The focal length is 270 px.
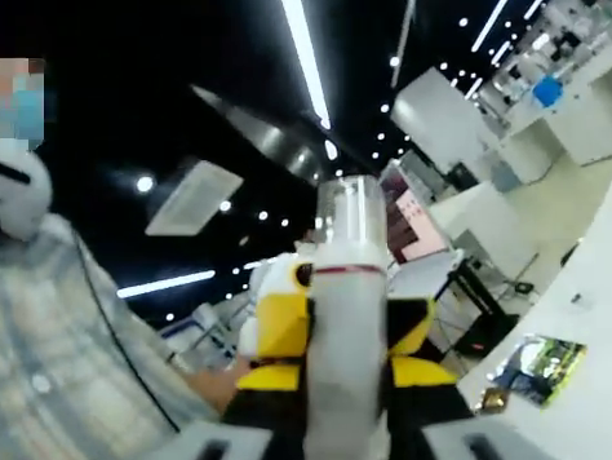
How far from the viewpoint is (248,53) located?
2.046m

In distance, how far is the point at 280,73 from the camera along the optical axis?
2.484 m

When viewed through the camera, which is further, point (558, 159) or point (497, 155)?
point (497, 155)

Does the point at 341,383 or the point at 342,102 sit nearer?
the point at 341,383

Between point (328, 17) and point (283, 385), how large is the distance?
3028mm

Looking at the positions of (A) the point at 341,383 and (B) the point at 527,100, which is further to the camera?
(B) the point at 527,100

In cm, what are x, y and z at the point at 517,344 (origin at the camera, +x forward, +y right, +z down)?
(34.9, 37.8, 21.1)

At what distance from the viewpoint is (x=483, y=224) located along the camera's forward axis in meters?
1.617

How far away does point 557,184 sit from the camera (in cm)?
194.9

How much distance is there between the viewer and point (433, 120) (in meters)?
3.824

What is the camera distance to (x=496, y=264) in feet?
5.258

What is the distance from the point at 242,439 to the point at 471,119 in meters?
4.847

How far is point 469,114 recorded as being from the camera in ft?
11.836

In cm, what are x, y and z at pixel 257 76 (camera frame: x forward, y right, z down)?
(236.5, -53.0, -151.6)

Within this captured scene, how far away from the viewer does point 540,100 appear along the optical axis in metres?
1.677

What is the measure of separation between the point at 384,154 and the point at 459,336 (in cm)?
489.9

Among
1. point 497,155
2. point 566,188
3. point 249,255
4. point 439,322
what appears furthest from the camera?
point 249,255

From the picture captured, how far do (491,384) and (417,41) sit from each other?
4486 mm

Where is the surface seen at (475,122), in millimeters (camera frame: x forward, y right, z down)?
(3569, 2725, -1845)

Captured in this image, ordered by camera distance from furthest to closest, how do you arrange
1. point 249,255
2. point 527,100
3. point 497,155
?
point 249,255, point 497,155, point 527,100

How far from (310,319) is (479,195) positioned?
197.4 centimetres

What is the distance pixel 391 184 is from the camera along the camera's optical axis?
582 mm

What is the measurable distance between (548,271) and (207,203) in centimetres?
315.8
